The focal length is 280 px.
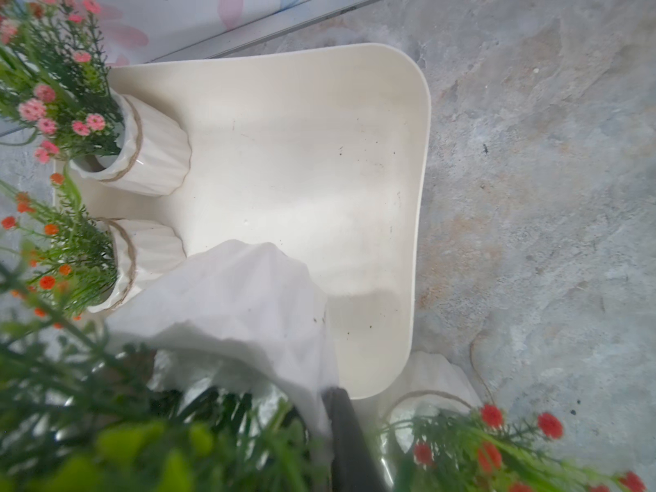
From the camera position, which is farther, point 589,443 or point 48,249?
point 589,443

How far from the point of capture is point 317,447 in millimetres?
75

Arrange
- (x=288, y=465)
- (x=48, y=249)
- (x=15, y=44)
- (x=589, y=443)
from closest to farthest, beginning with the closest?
(x=288, y=465)
(x=15, y=44)
(x=48, y=249)
(x=589, y=443)

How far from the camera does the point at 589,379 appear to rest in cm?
23.8

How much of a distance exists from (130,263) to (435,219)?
286 millimetres

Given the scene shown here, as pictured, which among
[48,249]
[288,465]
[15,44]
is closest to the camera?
[288,465]

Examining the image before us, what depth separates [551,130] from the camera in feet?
0.790

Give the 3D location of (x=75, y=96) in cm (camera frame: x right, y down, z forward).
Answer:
(-19.4, -10.7, 20.8)

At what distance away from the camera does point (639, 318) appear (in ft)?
0.754

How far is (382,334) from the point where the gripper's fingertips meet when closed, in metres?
0.183

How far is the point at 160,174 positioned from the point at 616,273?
0.425 meters

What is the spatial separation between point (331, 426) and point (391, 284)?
196mm

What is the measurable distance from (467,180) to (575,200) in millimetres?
87

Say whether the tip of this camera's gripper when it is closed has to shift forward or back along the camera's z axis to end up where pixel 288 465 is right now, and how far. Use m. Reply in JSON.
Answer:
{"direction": "back", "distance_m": 0.033}

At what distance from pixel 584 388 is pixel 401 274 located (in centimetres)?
17.6

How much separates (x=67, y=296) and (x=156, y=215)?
0.119 meters

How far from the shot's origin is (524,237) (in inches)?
9.67

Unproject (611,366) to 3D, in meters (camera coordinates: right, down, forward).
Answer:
(0.236, 0.094, 0.235)

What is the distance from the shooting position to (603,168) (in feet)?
0.766

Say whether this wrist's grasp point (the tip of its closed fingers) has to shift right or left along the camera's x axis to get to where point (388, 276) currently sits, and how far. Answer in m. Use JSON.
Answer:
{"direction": "right", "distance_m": 0.058}

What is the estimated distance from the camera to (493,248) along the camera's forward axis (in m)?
0.251

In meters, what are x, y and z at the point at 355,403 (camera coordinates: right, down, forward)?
(0.025, 0.136, 0.255)

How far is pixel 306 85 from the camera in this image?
0.262 m

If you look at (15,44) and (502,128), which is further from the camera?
(502,128)

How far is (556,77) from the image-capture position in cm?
24.0

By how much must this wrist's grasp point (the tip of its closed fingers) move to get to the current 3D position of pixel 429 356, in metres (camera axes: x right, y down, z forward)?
(0.096, 0.046, 0.166)
